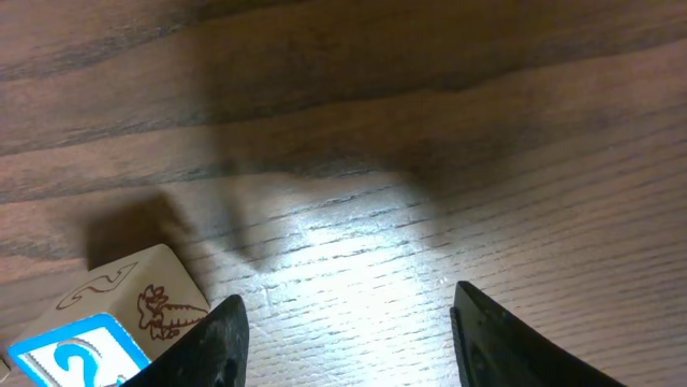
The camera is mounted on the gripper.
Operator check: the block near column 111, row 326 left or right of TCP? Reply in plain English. To line up with the block near column 111, row 326, the gripper must shift left.
